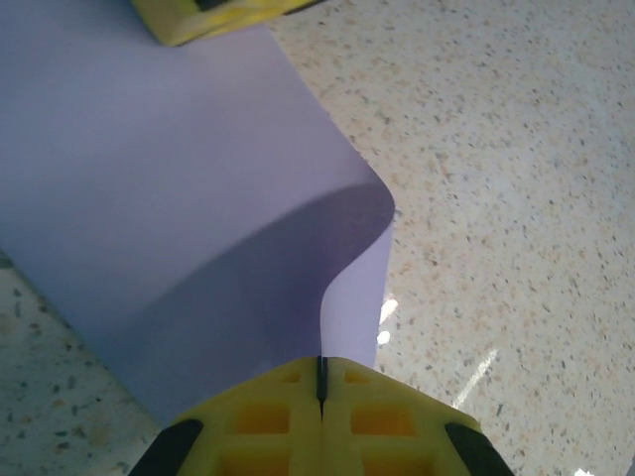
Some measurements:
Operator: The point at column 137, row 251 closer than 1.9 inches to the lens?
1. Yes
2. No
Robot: 2. No
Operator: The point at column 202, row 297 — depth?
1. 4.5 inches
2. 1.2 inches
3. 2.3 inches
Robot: 1. 4.5 inches
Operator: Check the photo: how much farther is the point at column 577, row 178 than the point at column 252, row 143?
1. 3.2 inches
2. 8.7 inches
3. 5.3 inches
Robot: 1. 3.2 inches
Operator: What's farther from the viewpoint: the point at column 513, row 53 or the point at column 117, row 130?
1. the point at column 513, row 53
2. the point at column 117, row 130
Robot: 1. the point at column 513, row 53
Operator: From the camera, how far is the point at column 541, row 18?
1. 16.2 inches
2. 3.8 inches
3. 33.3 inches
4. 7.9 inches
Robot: 4. 7.9 inches
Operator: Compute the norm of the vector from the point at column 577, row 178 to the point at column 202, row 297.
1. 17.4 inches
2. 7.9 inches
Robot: 2. 7.9 inches
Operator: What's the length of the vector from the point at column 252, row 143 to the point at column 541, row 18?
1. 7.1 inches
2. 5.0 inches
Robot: 1. 7.1 inches
